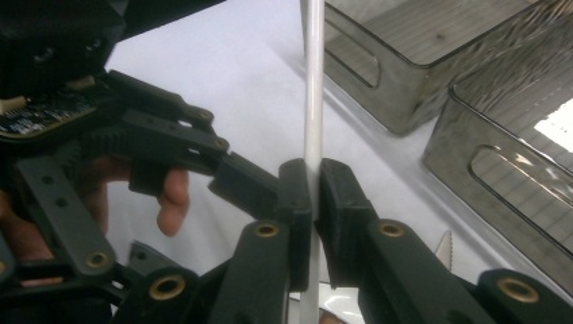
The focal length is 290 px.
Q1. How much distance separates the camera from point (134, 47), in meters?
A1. 0.371

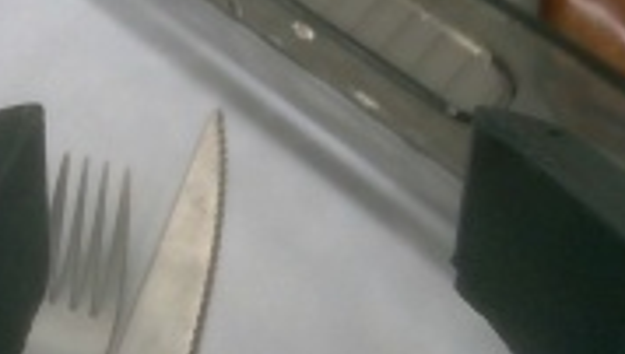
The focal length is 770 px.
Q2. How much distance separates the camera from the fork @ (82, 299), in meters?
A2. 0.195

